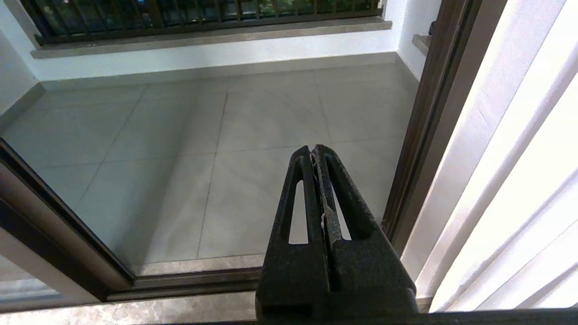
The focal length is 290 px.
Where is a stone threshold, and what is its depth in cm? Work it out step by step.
Location: (366, 24)
Opposite edges: (30, 52), (391, 22)
Apparent span = √((391 − 30)² + (52 − 22)²) = 362 px
Actual span ≈ 253.2 cm
Distance from the camera = focal length × actual span ÷ apparent span = 290 × 253.2 ÷ 362 = 202.8 cm
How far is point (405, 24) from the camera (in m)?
2.02
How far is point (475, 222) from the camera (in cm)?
53.5
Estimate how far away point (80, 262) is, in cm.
93.1
